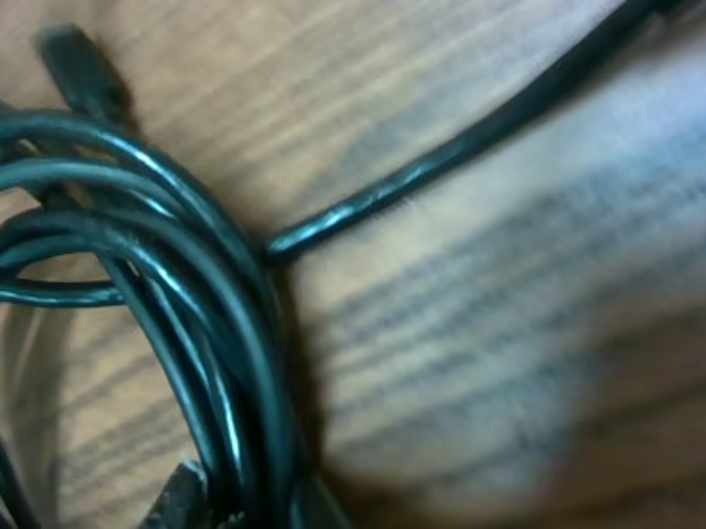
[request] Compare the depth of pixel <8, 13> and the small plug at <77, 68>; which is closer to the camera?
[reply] small plug at <77, 68>
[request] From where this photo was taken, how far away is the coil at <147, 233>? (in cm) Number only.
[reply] 9.4
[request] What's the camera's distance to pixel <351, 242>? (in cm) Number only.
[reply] 10.2
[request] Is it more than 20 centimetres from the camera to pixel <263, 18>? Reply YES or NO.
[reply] NO
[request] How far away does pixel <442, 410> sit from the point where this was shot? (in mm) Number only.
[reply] 93
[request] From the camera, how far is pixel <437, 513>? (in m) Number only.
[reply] 0.092
